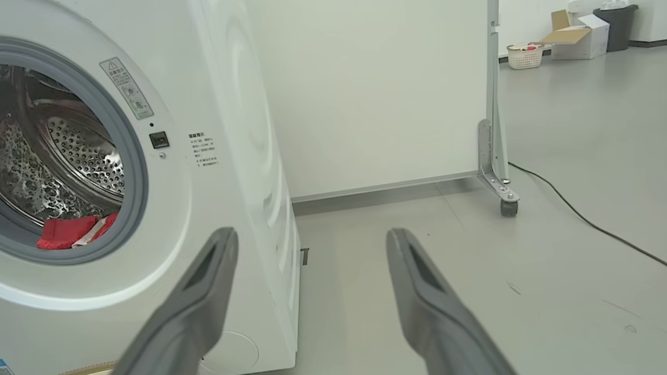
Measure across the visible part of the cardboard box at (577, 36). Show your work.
Physical size ~ 32.2 cm
Edges: (551, 33), (606, 40)
Apparent size = sqrt((606 - 551)**2 + (40 - 33)**2) = 55 px
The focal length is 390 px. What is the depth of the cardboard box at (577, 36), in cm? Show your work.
Distance = focal length * physical size / apparent size = 390 * 32.2 / 55 = 228.3 cm
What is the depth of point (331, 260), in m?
0.926
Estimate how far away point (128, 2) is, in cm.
39.8
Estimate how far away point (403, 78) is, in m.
0.954
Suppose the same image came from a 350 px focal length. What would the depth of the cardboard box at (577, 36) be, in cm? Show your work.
Distance = focal length * physical size / apparent size = 350 * 32.2 / 55 = 204.9 cm
